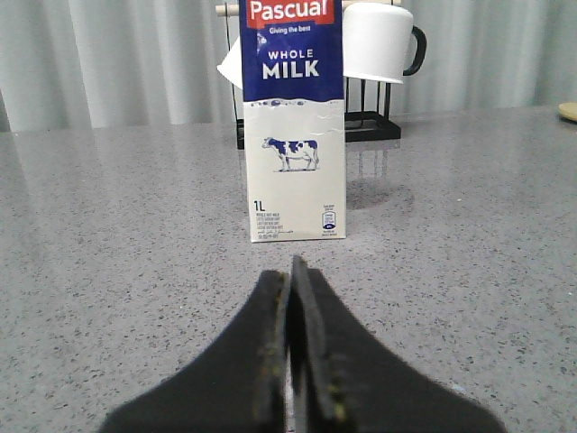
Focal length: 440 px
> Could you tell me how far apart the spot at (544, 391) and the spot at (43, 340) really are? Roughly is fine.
approx. 26 cm
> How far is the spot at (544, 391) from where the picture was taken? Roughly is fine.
approx. 20 cm
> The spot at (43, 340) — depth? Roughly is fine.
approx. 25 cm
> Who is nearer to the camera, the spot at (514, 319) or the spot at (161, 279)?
the spot at (514, 319)
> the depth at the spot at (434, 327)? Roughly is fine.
approx. 24 cm
